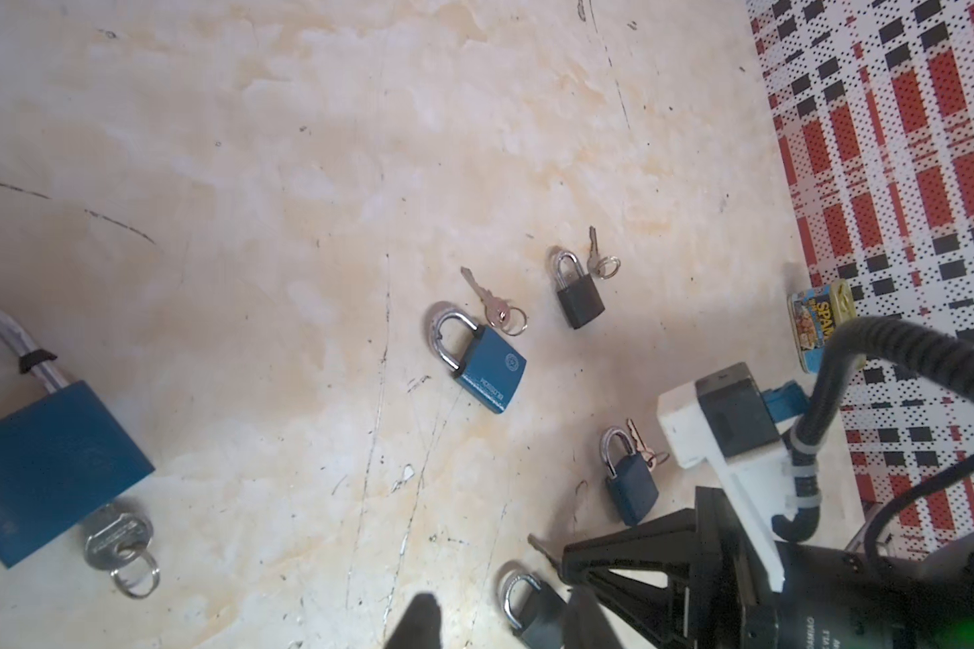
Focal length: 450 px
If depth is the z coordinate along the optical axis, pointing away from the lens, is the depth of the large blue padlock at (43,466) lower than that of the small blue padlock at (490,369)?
yes
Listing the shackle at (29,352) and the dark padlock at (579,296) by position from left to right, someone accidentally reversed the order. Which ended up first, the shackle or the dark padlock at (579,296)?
the dark padlock
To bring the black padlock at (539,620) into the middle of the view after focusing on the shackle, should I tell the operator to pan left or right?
right
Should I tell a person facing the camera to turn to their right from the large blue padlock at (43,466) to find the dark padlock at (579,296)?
no
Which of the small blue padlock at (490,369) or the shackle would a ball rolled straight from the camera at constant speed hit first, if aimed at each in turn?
the shackle
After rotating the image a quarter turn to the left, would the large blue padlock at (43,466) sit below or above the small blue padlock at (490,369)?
below
